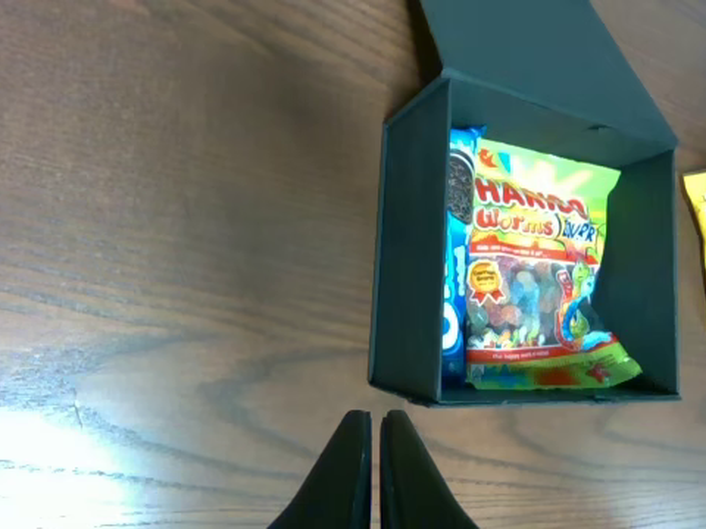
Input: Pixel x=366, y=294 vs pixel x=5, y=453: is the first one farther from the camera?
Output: yes
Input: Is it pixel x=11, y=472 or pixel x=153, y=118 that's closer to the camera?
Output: pixel x=11, y=472
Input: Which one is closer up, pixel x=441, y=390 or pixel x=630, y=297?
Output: pixel x=441, y=390
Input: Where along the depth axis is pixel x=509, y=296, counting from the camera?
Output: 321 millimetres
